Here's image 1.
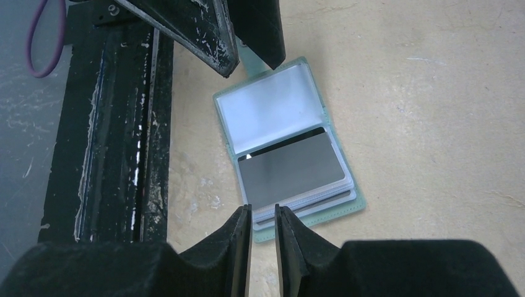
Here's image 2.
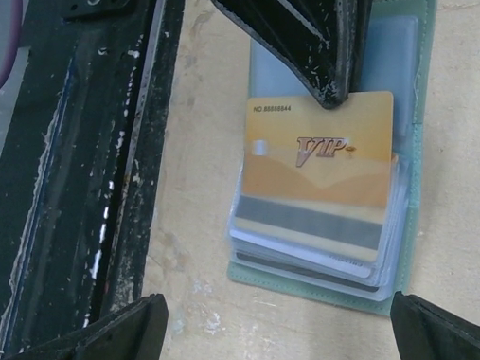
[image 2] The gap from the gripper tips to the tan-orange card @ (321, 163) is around 9.0 centimeters.
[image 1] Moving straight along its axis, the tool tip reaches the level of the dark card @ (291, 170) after 8.0 centimeters.
